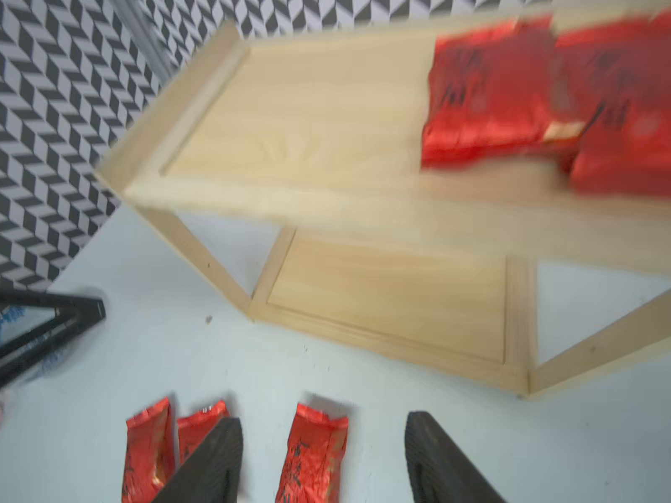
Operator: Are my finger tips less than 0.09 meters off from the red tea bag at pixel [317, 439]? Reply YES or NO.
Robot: NO
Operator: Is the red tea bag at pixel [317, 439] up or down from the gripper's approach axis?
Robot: down
